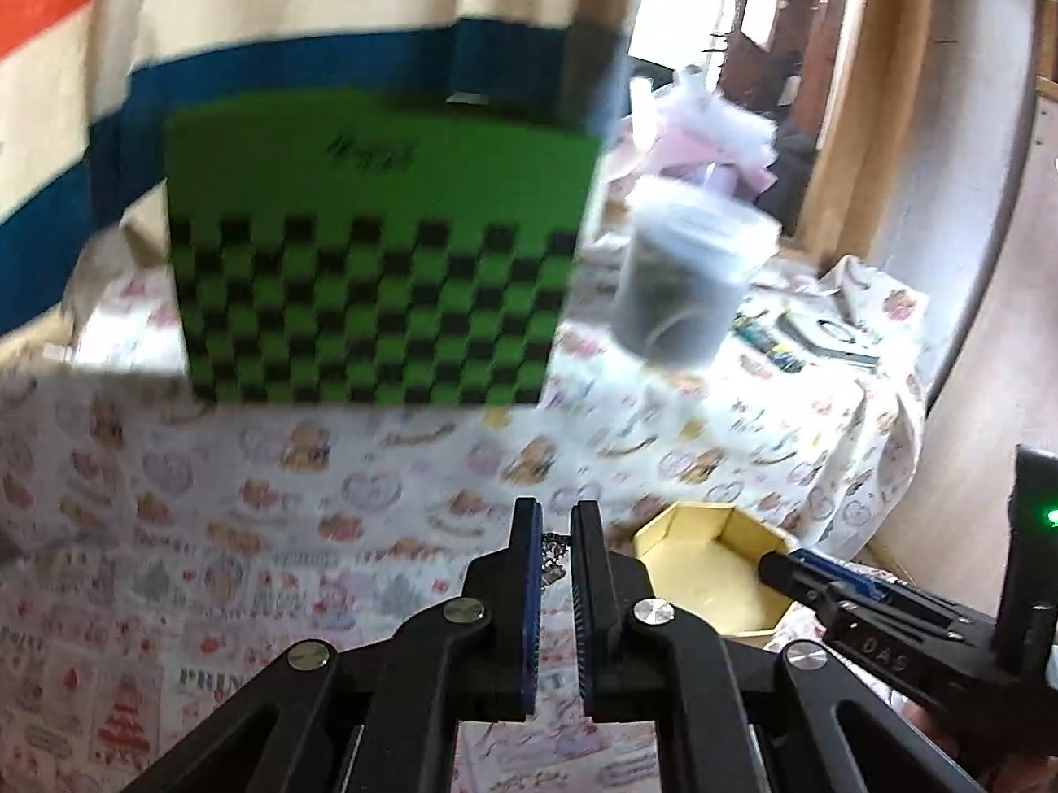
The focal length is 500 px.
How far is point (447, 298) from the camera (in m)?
0.201
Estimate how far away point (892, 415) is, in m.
0.377
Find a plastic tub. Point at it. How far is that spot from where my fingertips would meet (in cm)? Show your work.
Where the fingertips would meet: pixel (548, 515), depth ≈ 13.1 cm
Plastic tub: pixel (698, 246), depth ≈ 26.4 cm
Forward = object depth - fingertip depth = 26.4 - 13.1 = 13.3 cm
Right of the fingertips ≈ 8.4 cm
Down from the fingertips ≈ -11.2 cm
Distance = sqrt(forward^2 + right^2 + down^2) = sqrt(13.3^2 + 8.4^2 + (-11.2)^2) = 19.3 cm
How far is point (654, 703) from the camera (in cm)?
6.5
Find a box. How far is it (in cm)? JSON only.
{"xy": [703, 551], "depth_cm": 36.5}
